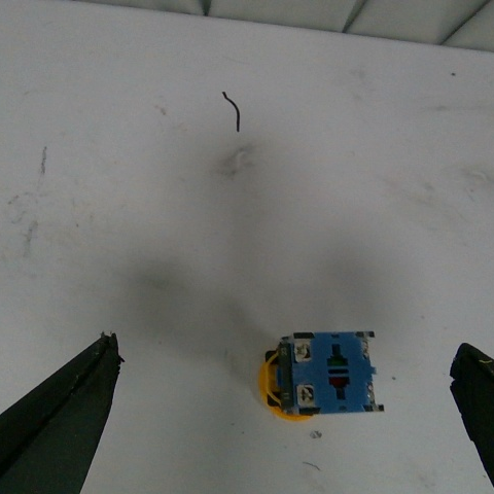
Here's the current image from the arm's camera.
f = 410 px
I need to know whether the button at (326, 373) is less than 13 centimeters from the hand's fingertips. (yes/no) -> Yes.
